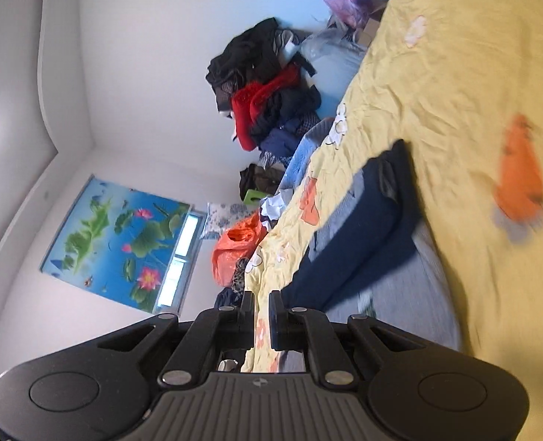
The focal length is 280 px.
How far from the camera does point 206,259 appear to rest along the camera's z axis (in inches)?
101.46

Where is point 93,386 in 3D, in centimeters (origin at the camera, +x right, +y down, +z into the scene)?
(-4.0, 3.7, 4.4)

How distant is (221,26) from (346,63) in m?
1.101

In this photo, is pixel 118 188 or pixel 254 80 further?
pixel 118 188

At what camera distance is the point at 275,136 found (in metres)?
1.661

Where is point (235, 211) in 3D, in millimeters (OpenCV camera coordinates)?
(-342, -87, 2594)

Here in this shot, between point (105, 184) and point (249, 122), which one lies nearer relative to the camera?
point (249, 122)

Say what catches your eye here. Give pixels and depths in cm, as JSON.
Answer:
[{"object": "orange bag", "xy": [233, 247], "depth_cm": 116.0}]

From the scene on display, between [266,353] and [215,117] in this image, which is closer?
[266,353]

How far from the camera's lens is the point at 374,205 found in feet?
0.991

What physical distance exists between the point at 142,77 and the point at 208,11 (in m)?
0.929

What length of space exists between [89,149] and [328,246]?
3.512m

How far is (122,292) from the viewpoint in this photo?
2.134 meters

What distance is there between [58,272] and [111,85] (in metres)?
1.939

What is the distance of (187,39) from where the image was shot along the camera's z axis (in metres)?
1.883

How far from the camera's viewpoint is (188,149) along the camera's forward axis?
9.422 feet

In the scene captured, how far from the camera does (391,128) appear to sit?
0.347 meters

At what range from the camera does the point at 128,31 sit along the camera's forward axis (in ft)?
5.838
